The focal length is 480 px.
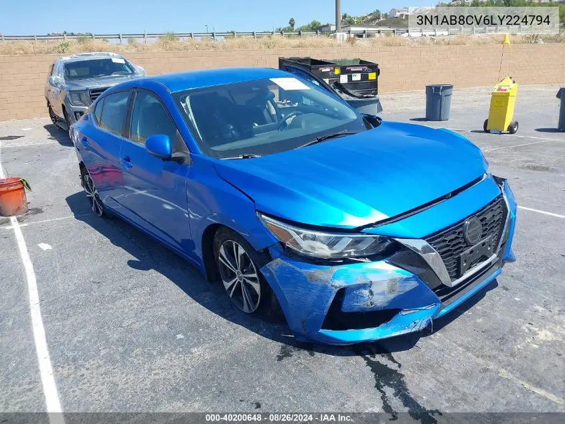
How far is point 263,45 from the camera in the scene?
25.0 metres

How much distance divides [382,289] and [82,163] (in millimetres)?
4630

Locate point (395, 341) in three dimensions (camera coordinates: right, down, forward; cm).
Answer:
(75, 86, 316)

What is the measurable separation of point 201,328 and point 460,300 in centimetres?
179

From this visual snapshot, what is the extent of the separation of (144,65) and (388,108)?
9.55 meters

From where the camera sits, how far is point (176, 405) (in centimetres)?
273

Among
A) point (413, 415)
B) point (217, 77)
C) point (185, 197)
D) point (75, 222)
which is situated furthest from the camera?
point (75, 222)

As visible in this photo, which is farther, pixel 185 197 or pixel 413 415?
pixel 185 197

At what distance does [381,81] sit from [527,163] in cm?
1579

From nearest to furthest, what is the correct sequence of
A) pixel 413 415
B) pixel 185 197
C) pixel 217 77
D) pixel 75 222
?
1. pixel 413 415
2. pixel 185 197
3. pixel 217 77
4. pixel 75 222

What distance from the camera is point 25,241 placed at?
17.9 feet

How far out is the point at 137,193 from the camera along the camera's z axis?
4.43 m

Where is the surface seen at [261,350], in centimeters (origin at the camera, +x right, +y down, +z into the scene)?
(-14, 91, 316)

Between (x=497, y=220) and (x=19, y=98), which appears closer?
(x=497, y=220)

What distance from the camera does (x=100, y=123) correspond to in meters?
5.32

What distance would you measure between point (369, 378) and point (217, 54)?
1894 centimetres

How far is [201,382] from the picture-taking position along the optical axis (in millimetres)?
2906

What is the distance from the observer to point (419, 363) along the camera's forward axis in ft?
9.64

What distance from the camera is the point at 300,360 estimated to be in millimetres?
3043

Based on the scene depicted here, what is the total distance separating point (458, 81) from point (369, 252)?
80.4 ft

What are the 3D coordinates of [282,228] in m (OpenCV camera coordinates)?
(0.00, 0.10, 2.84)

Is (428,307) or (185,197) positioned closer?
(428,307)

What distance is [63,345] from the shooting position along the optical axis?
3.38 metres
